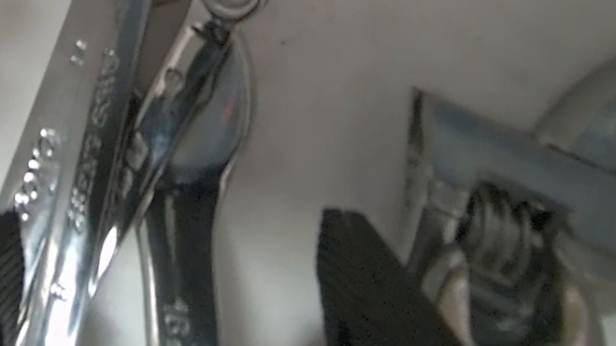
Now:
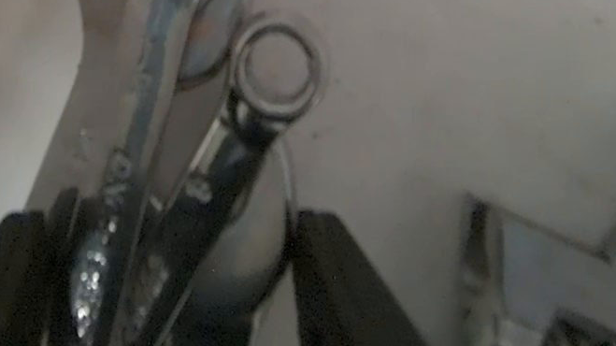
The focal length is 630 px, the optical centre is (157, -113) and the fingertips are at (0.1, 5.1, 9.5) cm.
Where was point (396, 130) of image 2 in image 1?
[353, 36]
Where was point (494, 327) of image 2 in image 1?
[427, 189]
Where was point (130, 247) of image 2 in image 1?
[118, 128]
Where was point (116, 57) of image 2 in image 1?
out of view
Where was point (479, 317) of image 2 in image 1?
[417, 183]
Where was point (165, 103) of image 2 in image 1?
[145, 13]
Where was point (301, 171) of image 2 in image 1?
[265, 69]
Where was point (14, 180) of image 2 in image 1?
[26, 83]
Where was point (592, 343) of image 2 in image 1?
[512, 202]
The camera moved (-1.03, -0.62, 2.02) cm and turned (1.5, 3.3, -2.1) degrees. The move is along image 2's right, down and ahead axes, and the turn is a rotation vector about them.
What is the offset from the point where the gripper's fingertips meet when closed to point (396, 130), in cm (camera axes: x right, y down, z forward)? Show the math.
Match in image 1: (353, 36)
Lens distortion: small
With the camera's turn undone = (353, 36) rotated by (-1.5, -3.3, 2.1) degrees = (309, 57)
Disparity in x = 309 - 396 = -87 px
Pixels from centre = 309 - 157 = 152 px
Depth = (focal length * move right - pixels from centre * move ahead) / disparity = (630 * (-1.03) - 152 * 2.02) / (-87) = (-648.9 - 307.04) / (-87) = -955.94 / (-87) = 11.0 cm
Right of the camera: about 4.2 cm
Down from the camera: about 4.0 cm
From the fingertips = (right, down, depth) - fingertips = (4.2, 4.0, 11.0) - (0.1, 5.1, 9.5) = (4.1, -1.1, 1.5) cm
Between the fingers? no
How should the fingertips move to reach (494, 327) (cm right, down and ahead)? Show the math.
Match in image 1: (427, 189)
Lens distortion: small
With the camera's turn undone = (427, 189) rotated by (-1.5, -3.3, 2.1) degrees = (377, 212)
Disparity in x = 377 - 494 = -117 px
Pixels from centre = 377 - 157 = 220 px
Depth = (focal length * move right - pixels from centre * move ahead) / disparity = (630 * (-1.03) - 220 * 2.02) / (-117) = (-648.9 - 444.4) / (-117) = -1093.3 / (-117) = 9.3 cm
Right of the camera: about 5.0 cm
Down from the camera: about 6.1 cm
From the fingertips = (right, down, depth) - fingertips = (5.0, 6.1, 9.3) - (0.1, 5.1, 9.5) = (4.9, 1.0, -0.2) cm
Between the fingers? maybe
